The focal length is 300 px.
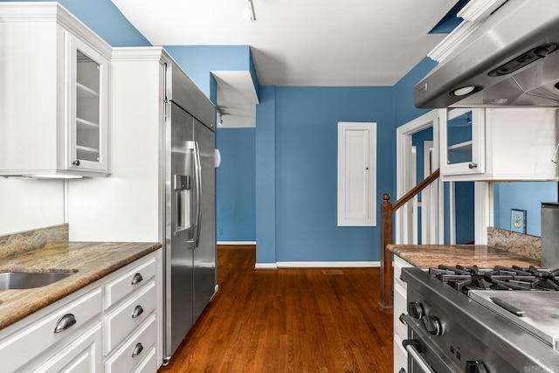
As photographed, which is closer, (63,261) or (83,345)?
(83,345)

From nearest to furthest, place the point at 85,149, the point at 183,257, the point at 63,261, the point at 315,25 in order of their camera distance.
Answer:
the point at 63,261
the point at 85,149
the point at 183,257
the point at 315,25

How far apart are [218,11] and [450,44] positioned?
188 centimetres

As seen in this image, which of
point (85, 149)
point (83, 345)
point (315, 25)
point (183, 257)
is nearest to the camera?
point (83, 345)

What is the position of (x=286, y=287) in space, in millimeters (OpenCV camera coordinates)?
(81, 1259, 3781)

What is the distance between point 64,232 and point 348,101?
13.2 feet

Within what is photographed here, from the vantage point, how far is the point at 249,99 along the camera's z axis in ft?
14.6

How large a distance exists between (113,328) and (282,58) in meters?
3.20

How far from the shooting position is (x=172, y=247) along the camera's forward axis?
214 centimetres

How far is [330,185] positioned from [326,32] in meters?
2.30

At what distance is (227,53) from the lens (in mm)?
3268

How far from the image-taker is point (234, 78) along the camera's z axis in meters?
3.50

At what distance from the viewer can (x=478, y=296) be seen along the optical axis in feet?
3.28

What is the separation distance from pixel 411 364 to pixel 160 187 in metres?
1.72

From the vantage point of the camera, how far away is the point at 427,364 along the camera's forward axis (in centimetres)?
114

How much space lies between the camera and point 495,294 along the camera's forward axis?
100cm

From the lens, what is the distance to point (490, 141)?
160 cm

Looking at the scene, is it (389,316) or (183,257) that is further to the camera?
(389,316)

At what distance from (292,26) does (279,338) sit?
282 cm

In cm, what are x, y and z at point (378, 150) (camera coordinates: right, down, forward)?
(154, -56, 472)

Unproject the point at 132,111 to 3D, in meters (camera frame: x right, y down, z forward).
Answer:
(-0.97, -0.49, 2.00)

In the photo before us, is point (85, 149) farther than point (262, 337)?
No

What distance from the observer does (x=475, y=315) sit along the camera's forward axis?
0.89m
